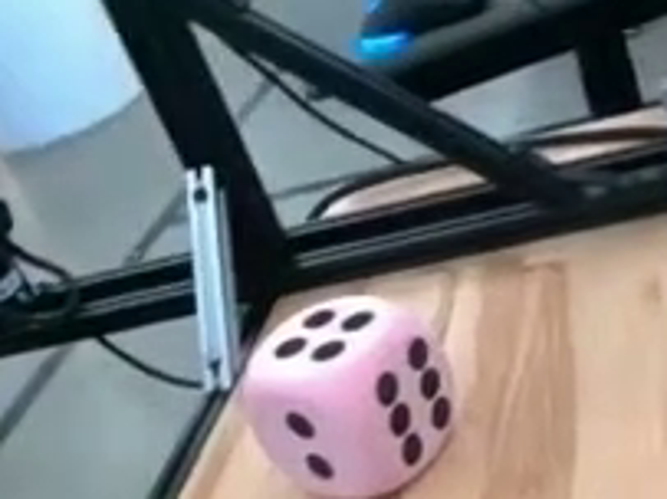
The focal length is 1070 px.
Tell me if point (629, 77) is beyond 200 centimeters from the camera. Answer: No
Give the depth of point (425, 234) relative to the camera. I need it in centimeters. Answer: Roughly 74.9 centimeters.
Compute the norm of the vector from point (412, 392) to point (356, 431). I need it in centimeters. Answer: About 3.5 centimeters.
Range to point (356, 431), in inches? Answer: Point (356, 431) sits about 20.3 inches away.
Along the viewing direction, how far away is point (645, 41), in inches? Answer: The camera is 38.5 inches from point (645, 41).
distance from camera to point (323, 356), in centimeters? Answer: 53.0 centimeters.
